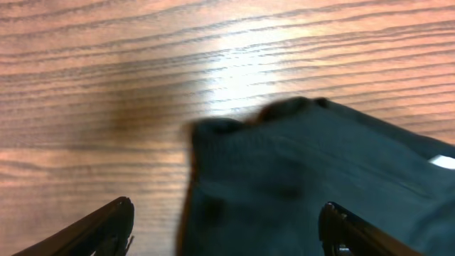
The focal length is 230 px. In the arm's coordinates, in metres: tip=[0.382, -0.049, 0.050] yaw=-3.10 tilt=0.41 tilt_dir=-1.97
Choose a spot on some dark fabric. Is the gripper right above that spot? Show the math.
Dark fabric: at (321, 153)
Where the gripper would land: (211, 173)
Gap right in the image ≈ 0.077 m
Gap up in the image ≈ 0.011 m
Image right, in the arm's axes = (cos(yaw), sin(yaw)) = (cos(-3.10), sin(-3.10)) = (-0.999, -0.042)
Image up, in the arm's axes = (-sin(yaw), cos(yaw)) = (0.042, -0.999)
Move = gap right * image right + gap up * image up = 0.077 * (-0.999, -0.042) + 0.011 * (0.042, -0.999) = (-0.076, -0.014) m
Goal = tip + move = (0.382, -0.049) + (-0.076, -0.014) = (0.306, -0.063) m
Length of the move = sqrt((-0.076)^2 + (-0.014)^2) = 0.077 m
Lined up (within 0.02 m)? 0.077 >= 0.02, so no
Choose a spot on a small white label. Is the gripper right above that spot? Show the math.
Small white label: at (443, 161)
Where the gripper would land: (211, 173)
Gap right in the image ≈ 0.170 m
Gap up in the image ≈ 0.005 m
Image right, in the arm's axes = (cos(yaw), sin(yaw)) = (cos(-3.10), sin(-3.10)) = (-0.999, -0.042)
Image up, in the arm's axes = (-sin(yaw), cos(yaw)) = (0.042, -0.999)
Move = gap right * image right + gap up * image up = 0.170 * (-0.999, -0.042) + 0.005 * (0.042, -0.999) = (-0.170, -0.012) m
Goal = tip + move = (0.382, -0.049) + (-0.170, -0.012) = (0.212, -0.061) m
Length of the move = sqrt((-0.170)^2 + (-0.012)^2) = 0.170 m
Lined up (within 0.02 m)? 0.170 >= 0.02, so no
